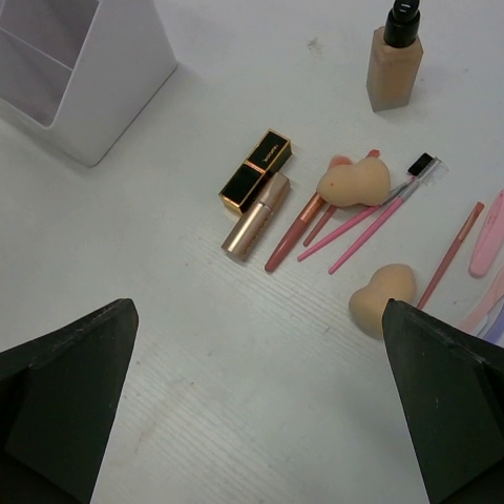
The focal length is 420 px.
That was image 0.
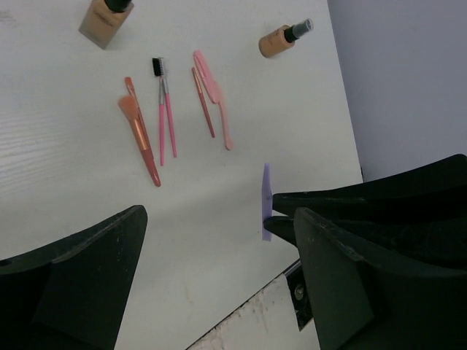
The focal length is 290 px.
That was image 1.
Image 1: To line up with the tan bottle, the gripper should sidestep left.
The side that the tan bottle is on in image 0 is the right.
